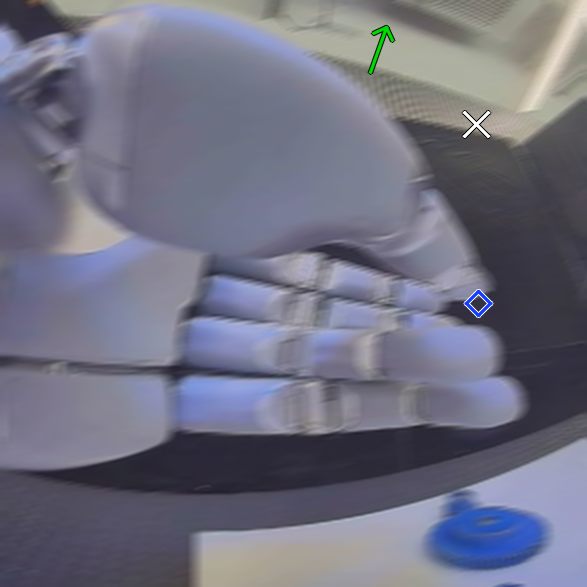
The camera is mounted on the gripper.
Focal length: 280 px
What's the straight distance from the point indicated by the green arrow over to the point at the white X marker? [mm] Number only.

1003

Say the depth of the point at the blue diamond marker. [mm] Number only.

893

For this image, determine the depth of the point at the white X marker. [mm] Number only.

1106

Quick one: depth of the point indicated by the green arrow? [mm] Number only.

1262

